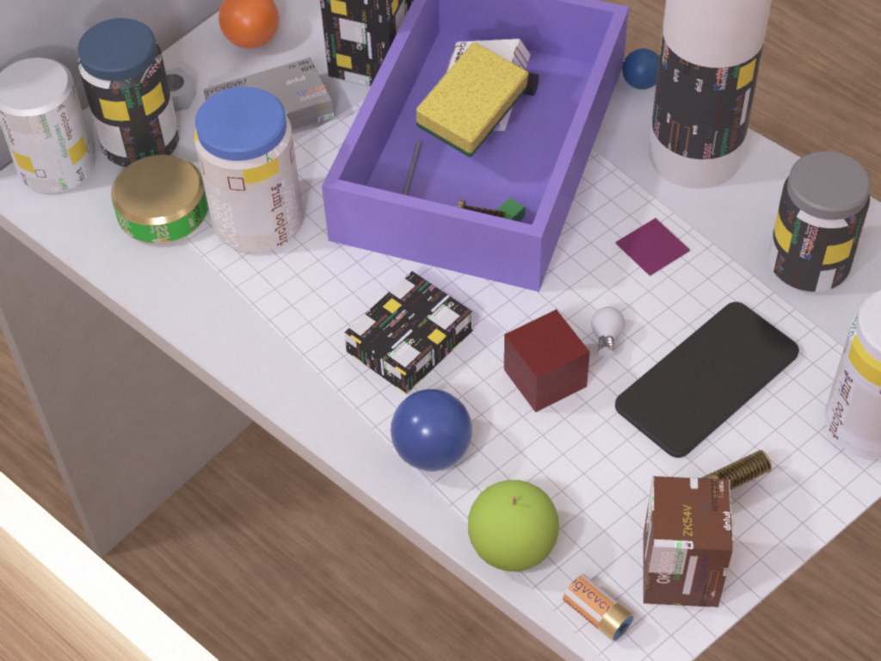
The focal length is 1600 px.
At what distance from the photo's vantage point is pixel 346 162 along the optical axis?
141.3cm

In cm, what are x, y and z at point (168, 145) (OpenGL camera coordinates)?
(-25.7, 17.5, -150.8)

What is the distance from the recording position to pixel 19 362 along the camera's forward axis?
174.6 centimetres

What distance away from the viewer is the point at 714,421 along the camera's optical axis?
4.333ft

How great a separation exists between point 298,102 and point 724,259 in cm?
43.0

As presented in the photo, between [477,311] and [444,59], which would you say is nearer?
[477,311]

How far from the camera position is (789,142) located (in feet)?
8.199

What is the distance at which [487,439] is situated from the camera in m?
1.325

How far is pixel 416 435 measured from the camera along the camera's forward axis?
1.261m

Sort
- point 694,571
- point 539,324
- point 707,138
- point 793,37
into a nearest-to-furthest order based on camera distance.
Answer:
point 694,571 → point 539,324 → point 707,138 → point 793,37

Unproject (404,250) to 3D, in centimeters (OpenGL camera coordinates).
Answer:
(-3.2, 7.1, -143.2)

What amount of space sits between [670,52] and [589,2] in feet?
0.578

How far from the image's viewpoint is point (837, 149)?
248.8cm

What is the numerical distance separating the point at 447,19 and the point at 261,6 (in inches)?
7.28

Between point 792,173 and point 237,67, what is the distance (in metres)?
0.574

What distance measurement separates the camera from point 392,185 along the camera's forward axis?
149.1cm

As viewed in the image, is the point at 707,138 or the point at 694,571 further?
the point at 707,138
